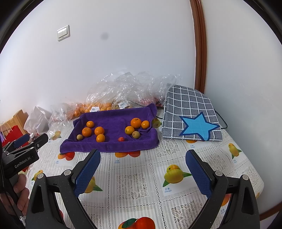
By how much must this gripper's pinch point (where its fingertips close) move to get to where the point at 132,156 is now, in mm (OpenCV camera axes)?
(-33, 79, 197)

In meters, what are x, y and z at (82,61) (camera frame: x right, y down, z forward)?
(-0.352, -0.339, 0.489)

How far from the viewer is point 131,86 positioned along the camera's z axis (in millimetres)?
546

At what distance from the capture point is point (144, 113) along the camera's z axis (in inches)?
18.92

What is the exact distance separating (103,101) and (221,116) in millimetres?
659

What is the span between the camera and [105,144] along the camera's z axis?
1.077 ft

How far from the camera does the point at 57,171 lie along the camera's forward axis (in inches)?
10.31

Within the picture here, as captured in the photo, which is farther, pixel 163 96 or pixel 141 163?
pixel 163 96

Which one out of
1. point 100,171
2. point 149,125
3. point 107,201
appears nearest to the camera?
point 107,201

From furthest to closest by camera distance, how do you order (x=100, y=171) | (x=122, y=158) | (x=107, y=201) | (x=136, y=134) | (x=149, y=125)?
1. (x=149, y=125)
2. (x=136, y=134)
3. (x=122, y=158)
4. (x=100, y=171)
5. (x=107, y=201)

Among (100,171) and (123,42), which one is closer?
(100,171)

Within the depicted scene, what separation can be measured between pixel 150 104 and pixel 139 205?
40.8 cm

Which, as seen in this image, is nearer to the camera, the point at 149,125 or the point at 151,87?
the point at 149,125

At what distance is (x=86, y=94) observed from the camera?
59.9cm

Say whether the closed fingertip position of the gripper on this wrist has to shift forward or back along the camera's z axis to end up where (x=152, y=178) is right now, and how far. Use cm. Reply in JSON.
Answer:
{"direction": "forward", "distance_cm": 13.0}

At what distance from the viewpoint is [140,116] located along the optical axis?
0.48 meters

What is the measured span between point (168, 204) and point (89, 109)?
56.3cm

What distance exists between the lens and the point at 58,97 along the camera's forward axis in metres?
0.57

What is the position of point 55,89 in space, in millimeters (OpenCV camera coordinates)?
(-592, -208, 535)

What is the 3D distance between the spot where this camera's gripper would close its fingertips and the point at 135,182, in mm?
179

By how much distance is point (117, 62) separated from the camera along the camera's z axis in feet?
1.75

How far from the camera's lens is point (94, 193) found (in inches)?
8.63

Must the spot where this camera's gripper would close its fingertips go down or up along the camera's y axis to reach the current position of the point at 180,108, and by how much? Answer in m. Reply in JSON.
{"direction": "up", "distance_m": 0.085}

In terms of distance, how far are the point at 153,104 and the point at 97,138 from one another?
0.28m

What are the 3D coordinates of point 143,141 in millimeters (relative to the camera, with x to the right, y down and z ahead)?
(2, 66, 327)

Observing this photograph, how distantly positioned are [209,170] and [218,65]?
1.988 ft

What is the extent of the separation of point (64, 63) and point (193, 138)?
77.9 centimetres
